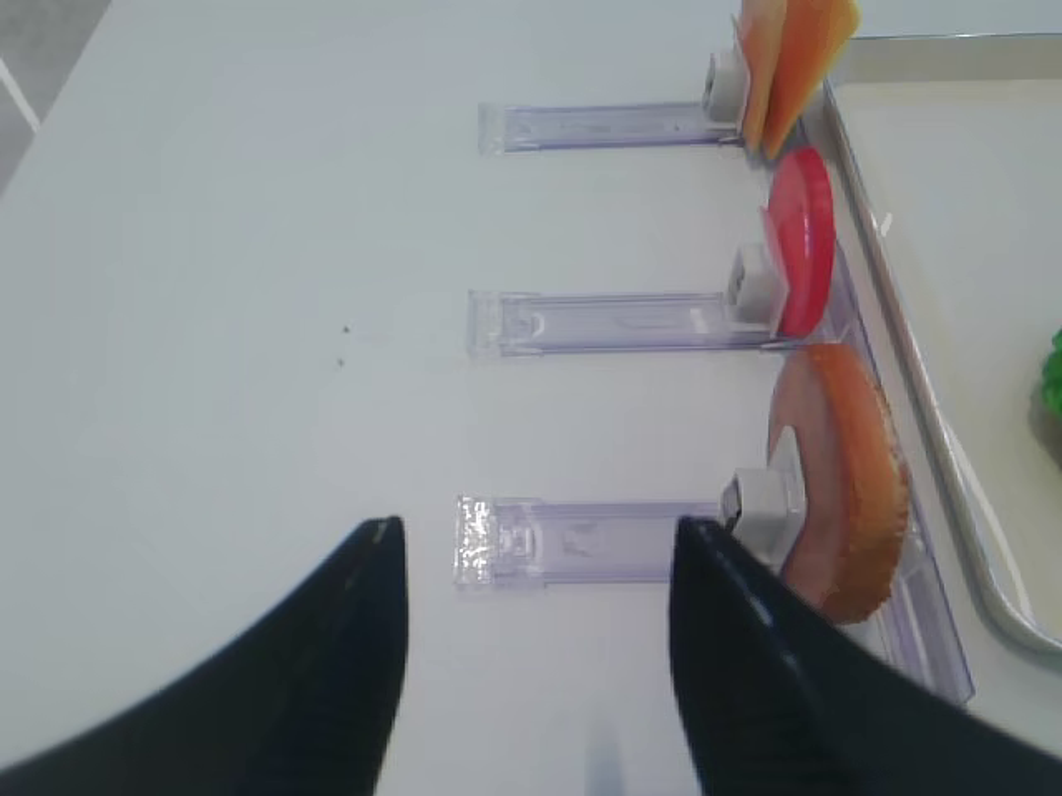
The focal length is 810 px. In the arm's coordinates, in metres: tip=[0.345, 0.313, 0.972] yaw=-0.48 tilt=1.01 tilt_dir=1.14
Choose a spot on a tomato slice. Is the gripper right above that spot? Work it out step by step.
Tomato slice: pixel (803, 239)
Spot straight below the gripper: (576, 785)
Gap right in the image ≈ 0.104 m
Gap up in the image ≈ 0.190 m
Image right, in the arm's axes = (cos(yaw), sin(yaw)) = (cos(-0.48), sin(-0.48)) = (0.887, -0.462)
Image up, in the arm's axes = (-sin(yaw), cos(yaw)) = (0.462, 0.887)
Move = gap right × image right + gap up × image up = 0.104 × (0.887, -0.462) + 0.190 × (0.462, 0.887) = (0.180, 0.120) m
Goal = tip + move = (0.345, 0.313) + (0.180, 0.120) = (0.525, 0.433) m
Length of the move = √(0.180² + 0.120²) = 0.216 m
Lined up (within 0.02 m)? 0.216 ≥ 0.02, so no
